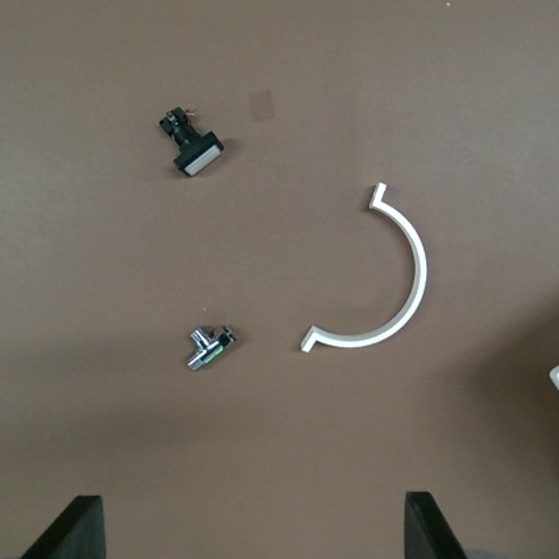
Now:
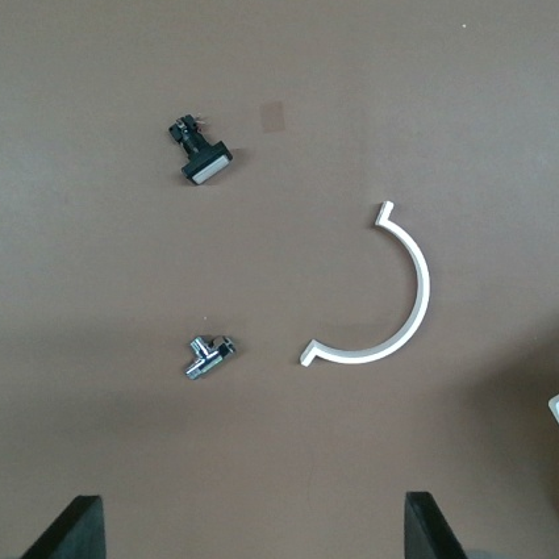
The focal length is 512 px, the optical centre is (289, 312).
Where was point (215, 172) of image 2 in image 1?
[207, 163]
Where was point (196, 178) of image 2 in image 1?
[188, 169]
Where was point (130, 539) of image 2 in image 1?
[141, 534]
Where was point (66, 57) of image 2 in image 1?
[55, 56]
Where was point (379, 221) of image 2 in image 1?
[373, 204]
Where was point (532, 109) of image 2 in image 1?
[520, 84]
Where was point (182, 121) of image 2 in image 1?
[172, 114]
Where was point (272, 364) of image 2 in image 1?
[273, 352]
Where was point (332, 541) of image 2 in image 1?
[341, 527]
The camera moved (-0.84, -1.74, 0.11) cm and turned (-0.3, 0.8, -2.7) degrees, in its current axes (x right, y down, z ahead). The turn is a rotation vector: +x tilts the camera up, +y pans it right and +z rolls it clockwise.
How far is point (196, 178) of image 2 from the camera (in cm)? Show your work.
Match in image 1: (188, 169)
Lens distortion: small
Corrected for the turn = (188, 169) rotated by (0.3, -0.8, 2.7) degrees = (187, 161)
Parallax in y = 161 − 178 = -17 px
Pixels from centre = 161 − 312 = -151 px
Depth = (focal length × move down − pixels from centre × move ahead) / parallax = (512 × (-1.74) − (-151) × 0.11) / (-17) = (-890.88 − (-16.61)) / (-17) = -874.27 / (-17) = 51.4 cm
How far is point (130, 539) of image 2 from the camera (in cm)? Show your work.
Match in image 1: (141, 534)
Lens distortion: small
Corrected for the turn = (141, 534) rotated by (0.3, -0.8, 2.7) degrees = (123, 524)
Parallax in y = 524 − 539 = -15 px
Pixels from centre = 524 − 312 = 212 px
Depth = (focal length × move down − pixels from centre × move ahead) / parallax = (512 × (-1.74) − 212 × 0.11) / (-15) = (-890.88 − 23.32) / (-15) = -914.2 / (-15) = 60.9 cm
